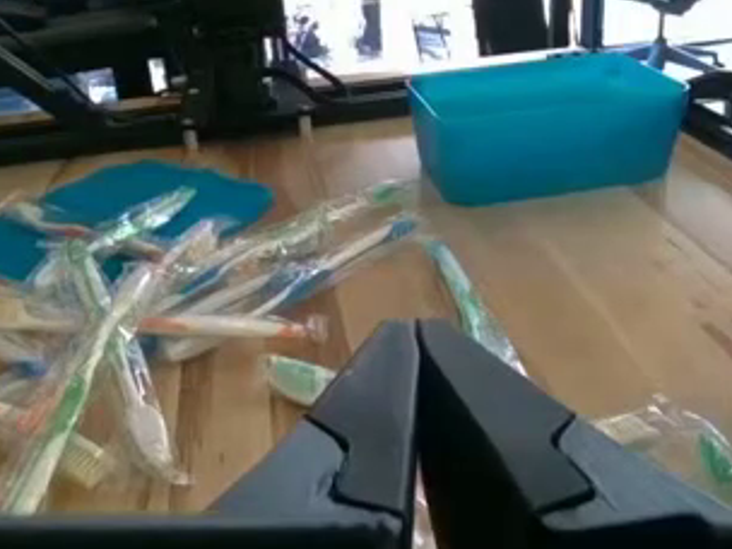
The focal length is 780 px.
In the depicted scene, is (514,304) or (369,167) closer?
(514,304)

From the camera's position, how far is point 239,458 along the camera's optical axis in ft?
1.14

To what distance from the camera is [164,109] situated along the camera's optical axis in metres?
0.78

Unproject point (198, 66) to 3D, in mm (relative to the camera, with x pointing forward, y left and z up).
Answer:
(725, 159, 198)

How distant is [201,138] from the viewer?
73.0 cm

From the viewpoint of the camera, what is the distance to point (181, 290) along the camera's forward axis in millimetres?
454

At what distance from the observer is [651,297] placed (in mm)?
438

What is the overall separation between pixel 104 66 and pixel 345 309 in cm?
68.6

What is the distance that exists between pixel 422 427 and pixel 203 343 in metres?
0.34

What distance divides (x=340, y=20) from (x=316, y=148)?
309.1 centimetres

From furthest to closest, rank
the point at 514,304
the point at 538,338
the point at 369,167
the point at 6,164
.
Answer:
the point at 6,164, the point at 369,167, the point at 514,304, the point at 538,338

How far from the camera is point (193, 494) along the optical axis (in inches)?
12.97

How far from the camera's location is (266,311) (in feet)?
1.43

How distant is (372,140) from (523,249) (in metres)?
0.24

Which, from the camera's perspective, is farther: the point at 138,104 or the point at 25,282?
the point at 138,104

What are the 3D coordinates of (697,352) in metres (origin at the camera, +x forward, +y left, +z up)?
(0.392, -0.163, -0.038)

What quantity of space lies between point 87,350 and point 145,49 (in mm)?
718

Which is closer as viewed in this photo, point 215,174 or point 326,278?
point 326,278

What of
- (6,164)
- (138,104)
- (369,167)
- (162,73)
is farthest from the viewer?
(162,73)

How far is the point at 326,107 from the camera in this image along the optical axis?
740mm

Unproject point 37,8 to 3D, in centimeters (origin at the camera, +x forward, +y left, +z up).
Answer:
(98.4, 43.1, 34.8)

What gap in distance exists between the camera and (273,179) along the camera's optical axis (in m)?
0.63

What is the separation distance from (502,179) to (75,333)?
0.30 metres
